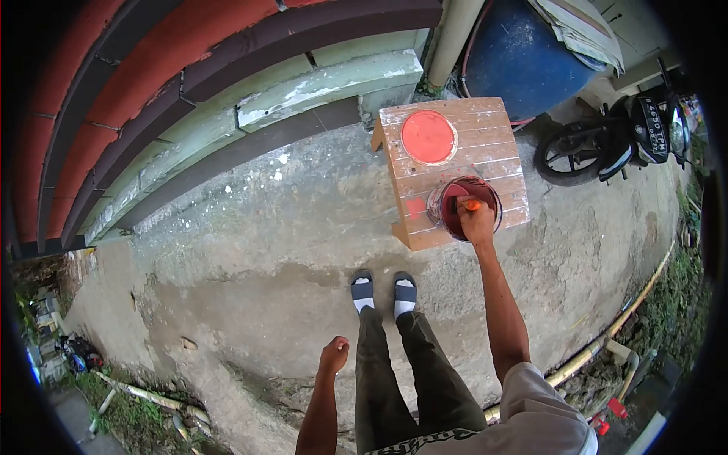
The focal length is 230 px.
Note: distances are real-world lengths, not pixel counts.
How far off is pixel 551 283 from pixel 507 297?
46.70 inches

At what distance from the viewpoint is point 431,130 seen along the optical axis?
0.646 m

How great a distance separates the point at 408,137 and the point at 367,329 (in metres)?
0.731

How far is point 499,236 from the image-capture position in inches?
44.20

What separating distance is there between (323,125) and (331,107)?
0.105 meters

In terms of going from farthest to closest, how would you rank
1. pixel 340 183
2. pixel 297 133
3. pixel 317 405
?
pixel 340 183
pixel 297 133
pixel 317 405

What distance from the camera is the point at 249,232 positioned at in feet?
3.858

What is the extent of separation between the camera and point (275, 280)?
1192mm

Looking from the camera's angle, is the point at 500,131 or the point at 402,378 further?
the point at 402,378

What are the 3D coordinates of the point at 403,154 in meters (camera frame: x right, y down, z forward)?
(0.115, -0.219, 0.657)

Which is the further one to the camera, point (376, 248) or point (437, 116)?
point (376, 248)

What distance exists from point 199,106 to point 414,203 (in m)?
0.754

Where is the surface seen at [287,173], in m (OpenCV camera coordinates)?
(-0.392, -0.286, 1.126)

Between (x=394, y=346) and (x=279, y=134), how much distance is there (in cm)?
120.7

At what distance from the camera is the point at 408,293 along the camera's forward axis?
3.667 ft

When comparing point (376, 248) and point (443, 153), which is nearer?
point (443, 153)

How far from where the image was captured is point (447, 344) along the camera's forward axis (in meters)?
1.149

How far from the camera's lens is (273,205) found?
1146mm

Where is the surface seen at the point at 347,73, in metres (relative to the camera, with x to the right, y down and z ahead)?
(-0.049, -0.468, 0.586)

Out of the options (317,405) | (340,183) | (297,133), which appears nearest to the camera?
(317,405)

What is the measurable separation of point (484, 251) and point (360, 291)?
79.9 cm

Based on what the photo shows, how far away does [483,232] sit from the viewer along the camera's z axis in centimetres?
45.2

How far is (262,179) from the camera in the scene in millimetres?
1133
